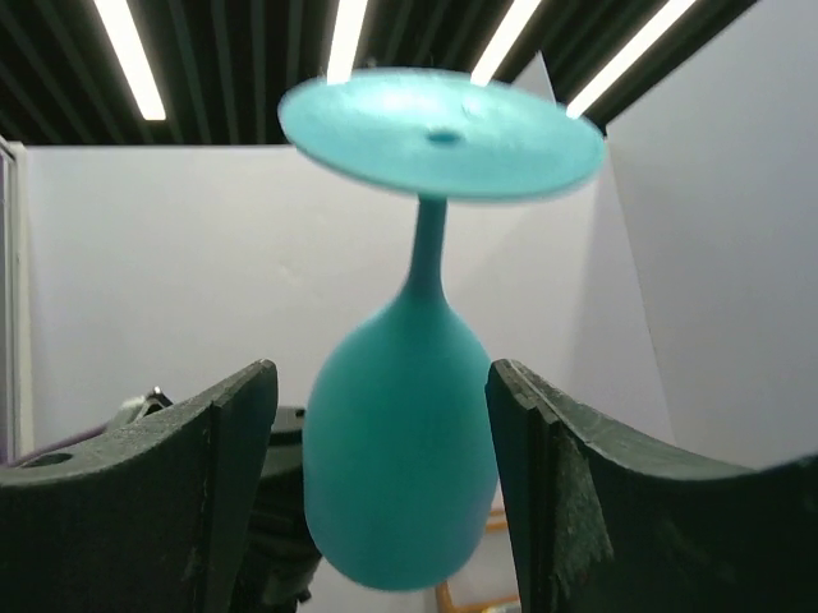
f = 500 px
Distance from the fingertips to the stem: 2.8 centimeters.
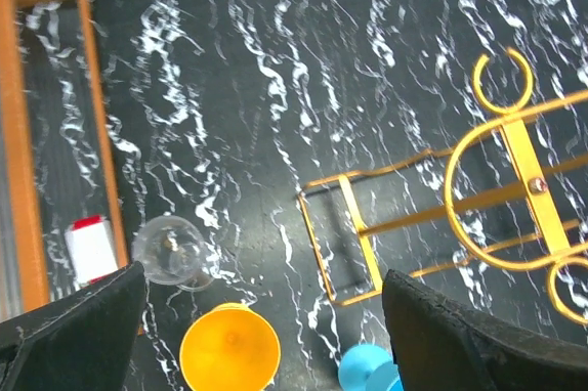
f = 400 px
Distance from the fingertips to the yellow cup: 26.4 centimeters.
